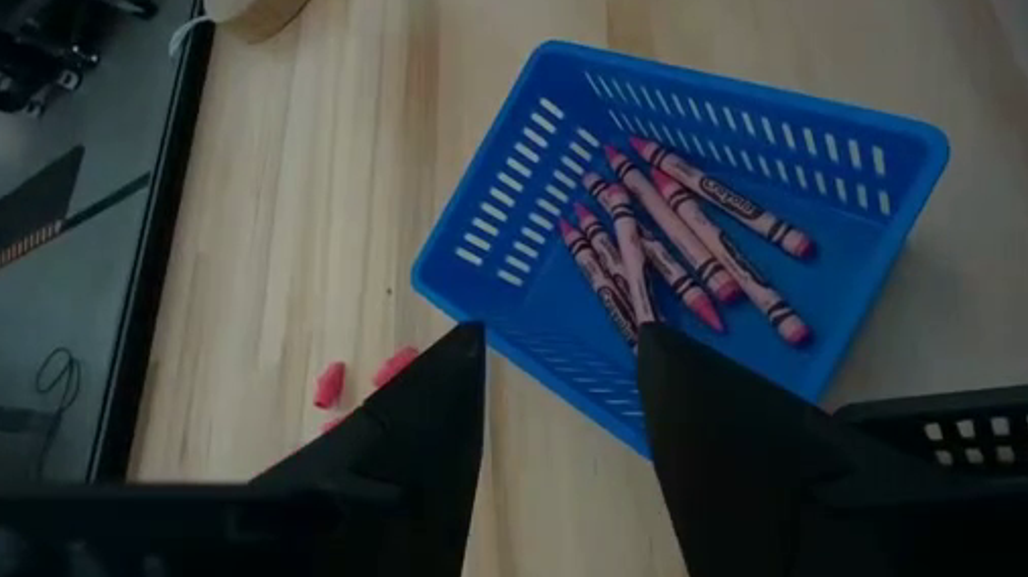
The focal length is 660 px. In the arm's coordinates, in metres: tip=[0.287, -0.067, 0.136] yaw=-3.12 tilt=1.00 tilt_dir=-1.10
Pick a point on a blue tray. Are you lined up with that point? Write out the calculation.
Blue tray: pixel (836, 163)
Spot straight below the gripper: (788, 477)
Error right in the picture ≈ 0.041 m
Error up in the picture ≈ 0.084 m
Picture right, in the arm's axes = (cos(yaw), sin(yaw)) = (cos(-3.12), sin(-3.12)) = (-1.000, -0.022)
Picture up, in the arm's axes = (-sin(yaw), cos(yaw)) = (0.022, -1.000)
Move = error right * picture right + error up * picture up = 0.041 * (-1.000, -0.022) + 0.084 * (0.022, -1.000) = (-0.039, -0.085) m
Goal = tip + move = (0.287, -0.067) + (-0.039, -0.085) = (0.248, -0.152) m
Distance to move = sqrt((-0.039)^2 + (-0.085)^2) = 0.094 m
Lined up (within 0.02 m)? 0.094 >= 0.02, so no
